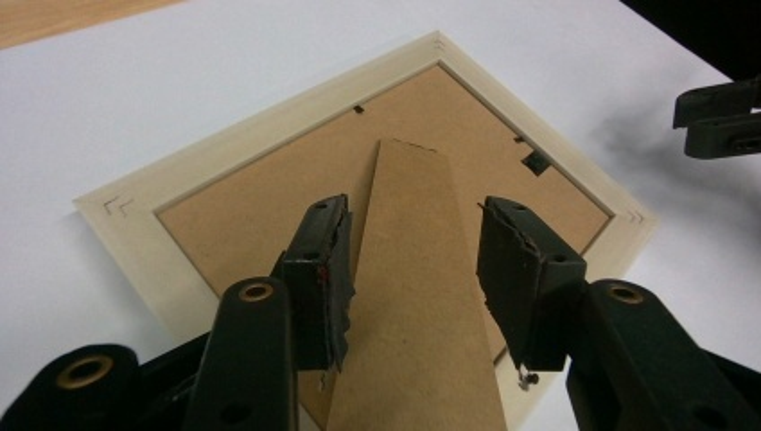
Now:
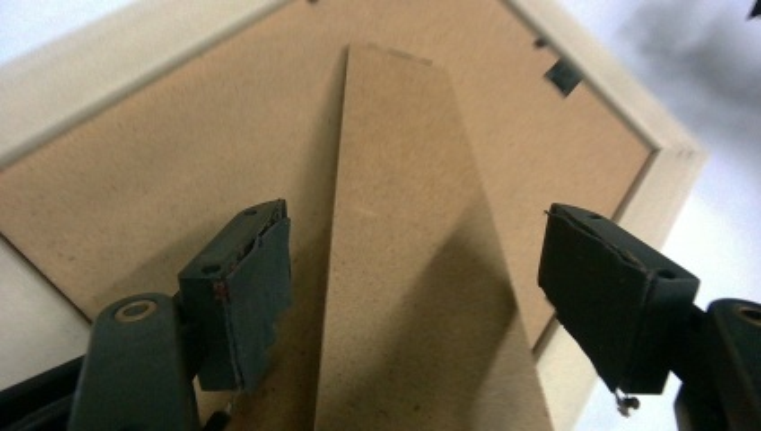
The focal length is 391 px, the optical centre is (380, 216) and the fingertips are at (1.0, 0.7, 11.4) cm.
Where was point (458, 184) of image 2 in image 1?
[446, 225]
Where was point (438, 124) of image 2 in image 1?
[437, 189]
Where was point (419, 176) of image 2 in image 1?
[419, 218]
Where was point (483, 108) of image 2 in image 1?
[473, 182]
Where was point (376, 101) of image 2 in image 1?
[396, 173]
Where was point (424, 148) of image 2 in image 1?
[425, 202]
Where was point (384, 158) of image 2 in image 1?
[398, 206]
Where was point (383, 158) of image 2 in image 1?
[397, 206]
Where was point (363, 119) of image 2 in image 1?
[386, 183]
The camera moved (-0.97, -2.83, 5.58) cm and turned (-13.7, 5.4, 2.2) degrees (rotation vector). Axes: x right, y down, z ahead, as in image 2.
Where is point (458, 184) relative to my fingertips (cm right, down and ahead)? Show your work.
Same point in image 1: (446, 225)
Lens distortion: small
With the camera's turn undone = (446, 225) rotated by (13.7, -5.4, -2.2) degrees = (408, 129)
Shift in y = 129 − 184 = -55 px
Pixels from centre = 129 − 216 = -87 px
Depth = (focal length × move down − pixels from centre × move ahead) ÷ shift = (391 × (-2.83) − (-87) × 5.58) ÷ (-55) = (-1106.53 − (-485.46)) ÷ (-55) = -621.07 ÷ (-55) = 11.3 cm
Right of the camera = (x − centre x) × depth ÷ focal length = (458 − 380) × 11.3 ÷ 391 = 2.3 cm
Down from the camera = (y − centre y) × depth ÷ focal length = (184 − 216) × 11.3 ÷ 391 = -0.9 cm
Offset = (right, down, depth) − fingertips = (2.3, -0.9, 11.3) − (1.0, 0.7, 11.4) = (1.3, -1.6, -0.1) cm
If I closed now, would that point be between the fingertips? maybe
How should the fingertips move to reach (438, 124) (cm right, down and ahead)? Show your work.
Same point in image 1: (437, 189)
Lens distortion: small
With the camera's turn undone = (437, 189) rotated by (13.7, -5.4, -2.2) degrees = (398, 91)
Shift in x = 398 − 438 = -40 px
Pixels from centre = 398 − 380 = 18 px
Depth = (focal length × move right − pixels from centre × move ahead) ÷ shift = (391 × (-0.97) − 18 × 5.58) ÷ (-40) = (-379.27 − 100.44) ÷ (-40) = -479.71 ÷ (-40) = 12.0 cm
Right of the camera = (x − centre x) × depth ÷ focal length = (438 − 380) × 12.0 ÷ 391 = 1.8 cm
Down from the camera = (y − centre y) × depth ÷ focal length = (124 − 216) × 12.0 ÷ 391 = -2.8 cm
Offset = (right, down, depth) − fingertips = (1.8, -2.8, 12.0) − (1.0, 0.7, 11.4) = (0.8, -3.5, 0.6) cm
If I closed now, would that point be between the fingertips? no
